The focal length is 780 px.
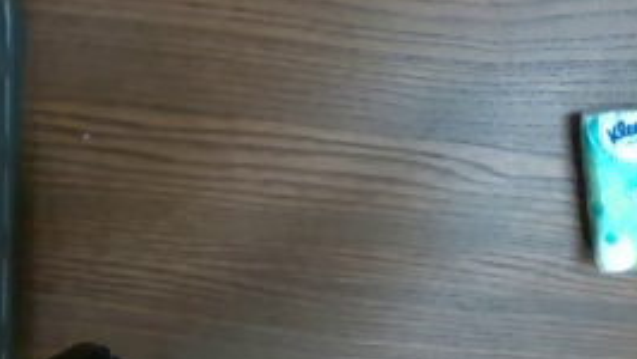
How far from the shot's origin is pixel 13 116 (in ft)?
1.20

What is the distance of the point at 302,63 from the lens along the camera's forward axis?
377 mm

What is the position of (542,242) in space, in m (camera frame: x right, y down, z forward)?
(0.109, 0.032, 0.372)

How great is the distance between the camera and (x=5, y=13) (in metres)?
0.36

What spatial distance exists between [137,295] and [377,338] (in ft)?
0.37

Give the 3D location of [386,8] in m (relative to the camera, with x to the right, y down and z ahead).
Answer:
(0.033, -0.082, 0.373)

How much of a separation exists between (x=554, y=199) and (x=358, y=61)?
0.385 feet

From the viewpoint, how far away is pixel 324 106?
0.38 metres

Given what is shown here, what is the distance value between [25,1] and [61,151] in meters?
0.07

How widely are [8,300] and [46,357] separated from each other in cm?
4.5

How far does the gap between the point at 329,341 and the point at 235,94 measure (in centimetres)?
12.4

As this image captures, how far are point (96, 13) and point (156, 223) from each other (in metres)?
0.10

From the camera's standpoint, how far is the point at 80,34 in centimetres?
38.5

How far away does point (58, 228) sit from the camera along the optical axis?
1.280 ft

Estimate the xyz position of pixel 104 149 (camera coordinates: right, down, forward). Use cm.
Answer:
(-9.5, -1.5, 38.7)

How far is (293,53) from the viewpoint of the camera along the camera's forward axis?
378mm

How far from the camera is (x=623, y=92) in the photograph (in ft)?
1.20

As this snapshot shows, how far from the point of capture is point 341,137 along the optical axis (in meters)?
0.38

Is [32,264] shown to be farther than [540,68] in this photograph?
Yes
